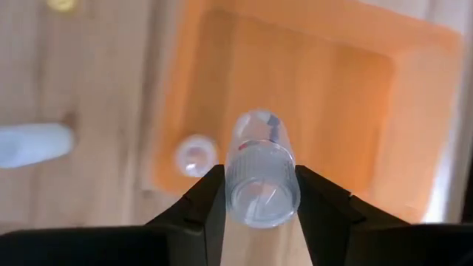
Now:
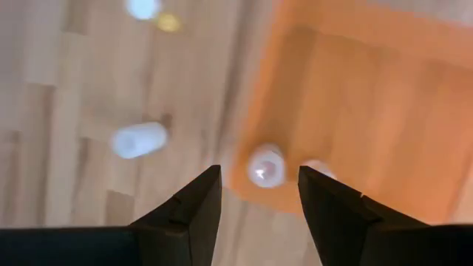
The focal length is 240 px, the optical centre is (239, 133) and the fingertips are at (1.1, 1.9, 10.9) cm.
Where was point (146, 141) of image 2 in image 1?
[41, 145]
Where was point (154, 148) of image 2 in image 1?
[56, 153]
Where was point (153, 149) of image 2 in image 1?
[54, 155]
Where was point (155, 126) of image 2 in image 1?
[55, 128]
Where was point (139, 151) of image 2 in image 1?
[31, 157]
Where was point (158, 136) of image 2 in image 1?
[60, 139]
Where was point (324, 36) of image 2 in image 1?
[242, 19]
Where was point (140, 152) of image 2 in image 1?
[34, 159]
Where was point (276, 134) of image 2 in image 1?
[205, 122]
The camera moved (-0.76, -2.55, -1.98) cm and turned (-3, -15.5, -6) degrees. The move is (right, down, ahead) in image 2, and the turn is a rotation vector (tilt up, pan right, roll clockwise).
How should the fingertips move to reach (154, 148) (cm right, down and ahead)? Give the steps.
In image 1: (56, 153)
Lens distortion: small
Without the rotation = (56, 153) rotated by (3, 15.5, 6) degrees = (143, 125)
Shift in y = 125 − 148 = -23 px
Pixels from centre = 125 − 133 = -8 px
Depth = (focal length × move down − pixels from centre × move ahead) / shift = (240 × (-2.55) − (-8) × (-1.98)) / (-23) = (-612 − 15.84) / (-23) = -627.84 / (-23) = 27.3 cm
Right of the camera = (x − centre x) × depth / focal length = (154 − 239) × 27.3 / 240 = -9.7 cm
Down from the camera = (y − centre y) × depth / focal length = (148 − 133) × 27.3 / 240 = 1.7 cm
From the fingertips = (right, down, depth) − fingertips = (-9.7, 1.7, 27.3) − (1.1, 1.9, 10.9) = (-10.8, -0.2, 16.4) cm
Between the fingers? no
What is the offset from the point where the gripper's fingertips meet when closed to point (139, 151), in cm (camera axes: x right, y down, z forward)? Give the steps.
In image 1: (31, 157)
Lens distortion: small
Without the rotation = (31, 157) rotated by (3, 15.5, 6) degrees = (125, 126)
Shift in y = 126 − 151 = -25 px
Pixels from centre = 126 − 133 = -7 px
Depth = (focal length × move down − pixels from centre × move ahead) / shift = (240 × (-2.55) − (-7) × (-1.98)) / (-25) = (-612 − 13.86) / (-25) = -625.86 / (-25) = 25.0 cm
Right of the camera = (x − centre x) × depth / focal length = (139 − 239) × 25.0 / 240 = -10.4 cm
Down from the camera = (y − centre y) × depth / focal length = (151 − 133) × 25.0 / 240 = 1.9 cm
From the fingertips = (right, down, depth) − fingertips = (-10.4, 1.9, 25.0) − (1.1, 1.9, 10.9) = (-11.5, 0.0, 14.1) cm
Between the fingers? no
